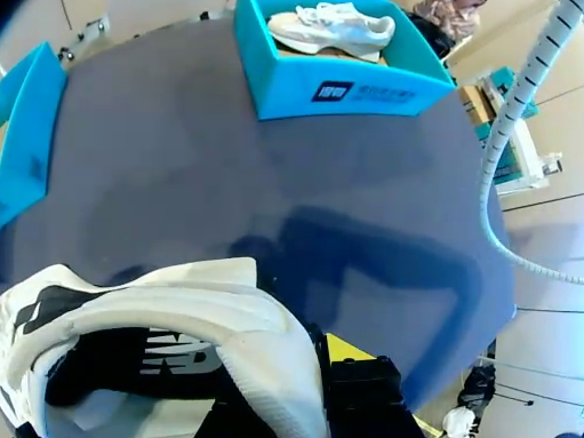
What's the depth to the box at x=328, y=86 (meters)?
I'd say 0.318 meters.
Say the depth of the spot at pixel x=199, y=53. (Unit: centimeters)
The camera is 36.9 centimeters from the spot at pixel x=199, y=53.
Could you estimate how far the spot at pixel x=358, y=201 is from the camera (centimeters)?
Maybe 39.2 centimeters.
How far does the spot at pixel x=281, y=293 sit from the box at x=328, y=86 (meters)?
Straight line: 0.313 meters.
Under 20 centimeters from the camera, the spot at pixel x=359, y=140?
No
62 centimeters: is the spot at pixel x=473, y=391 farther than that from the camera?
Yes
